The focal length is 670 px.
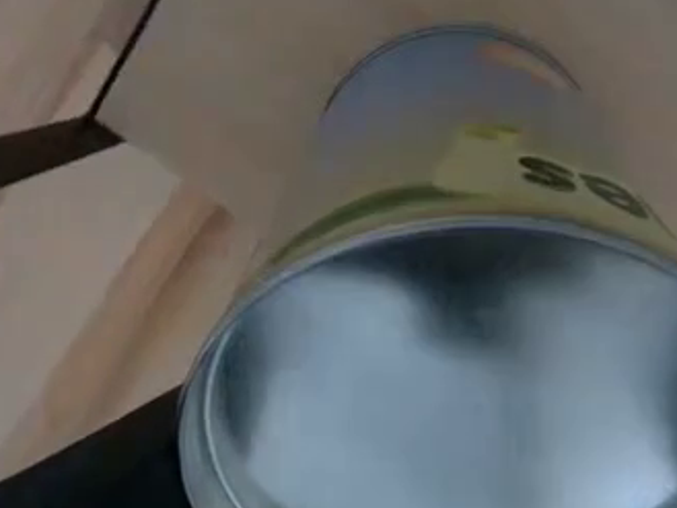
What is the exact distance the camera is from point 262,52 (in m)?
0.16

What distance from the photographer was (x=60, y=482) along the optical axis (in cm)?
6.7

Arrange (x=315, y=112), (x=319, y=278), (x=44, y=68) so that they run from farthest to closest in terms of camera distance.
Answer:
(x=44, y=68) → (x=315, y=112) → (x=319, y=278)

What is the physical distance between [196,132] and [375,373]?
11.1 cm

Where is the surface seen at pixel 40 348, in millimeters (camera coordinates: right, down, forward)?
(-104, 33, 242)

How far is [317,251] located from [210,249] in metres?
0.17

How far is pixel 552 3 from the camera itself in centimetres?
14.9

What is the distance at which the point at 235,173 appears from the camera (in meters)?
0.17

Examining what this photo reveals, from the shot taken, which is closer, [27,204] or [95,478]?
[95,478]

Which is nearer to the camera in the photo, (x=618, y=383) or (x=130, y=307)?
(x=618, y=383)

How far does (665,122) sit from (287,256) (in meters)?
0.12

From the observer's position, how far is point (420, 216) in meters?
0.06

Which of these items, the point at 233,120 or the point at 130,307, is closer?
the point at 233,120

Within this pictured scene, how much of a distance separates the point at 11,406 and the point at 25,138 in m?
0.14

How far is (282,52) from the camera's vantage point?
15.9cm

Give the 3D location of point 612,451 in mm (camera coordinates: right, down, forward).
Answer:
(32, 23, 73)

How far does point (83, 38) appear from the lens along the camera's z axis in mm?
209

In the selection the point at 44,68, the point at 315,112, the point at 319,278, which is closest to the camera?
the point at 319,278

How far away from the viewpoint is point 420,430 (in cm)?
7.5

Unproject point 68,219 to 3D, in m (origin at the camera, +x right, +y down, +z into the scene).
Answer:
(-0.087, -0.011, 0.226)

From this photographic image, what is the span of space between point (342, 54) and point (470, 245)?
105 mm

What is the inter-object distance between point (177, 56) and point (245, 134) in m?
0.02

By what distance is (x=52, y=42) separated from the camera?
0.689 ft
